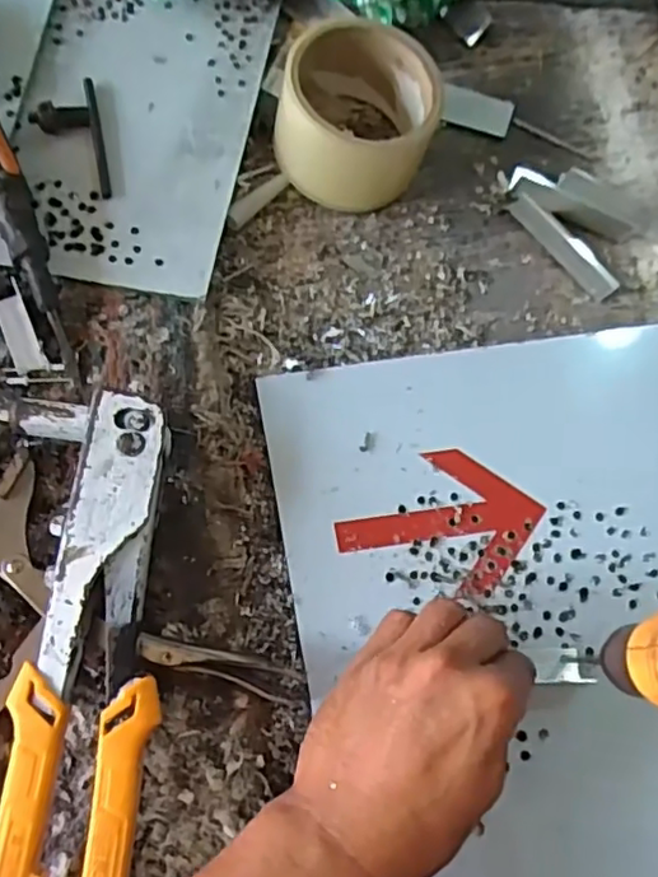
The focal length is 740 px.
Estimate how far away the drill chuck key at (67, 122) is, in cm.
41.4
